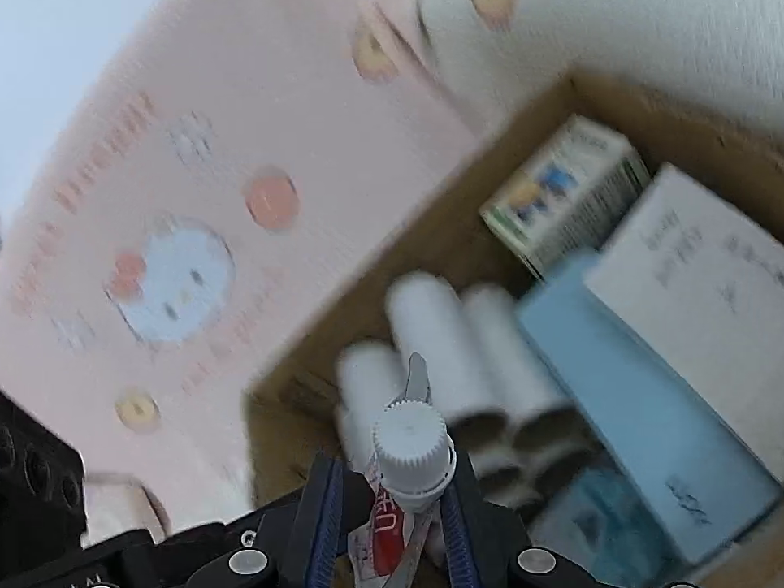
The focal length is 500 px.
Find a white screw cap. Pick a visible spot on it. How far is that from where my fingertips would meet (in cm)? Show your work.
Where the fingertips would meet: at (384, 469), depth ≈ 12.9 cm
White screw cap: at (410, 437), depth ≈ 10.2 cm
Forward = object depth - fingertip depth = 10.2 - 12.9 = -2.7 cm
Right of the fingertips ≈ 0.5 cm
Down from the fingertips ≈ -1.5 cm
Total distance = √(forward² + right² + down²) = √((-2.7)² + 0.5² + (-1.5)²) = 3.1 cm
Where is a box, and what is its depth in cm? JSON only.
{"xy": [573, 191], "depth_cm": 24.3}
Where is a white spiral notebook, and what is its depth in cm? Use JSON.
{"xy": [776, 352], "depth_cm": 15.6}
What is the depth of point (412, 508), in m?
0.112
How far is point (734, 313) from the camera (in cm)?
17.2
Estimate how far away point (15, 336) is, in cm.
61.9
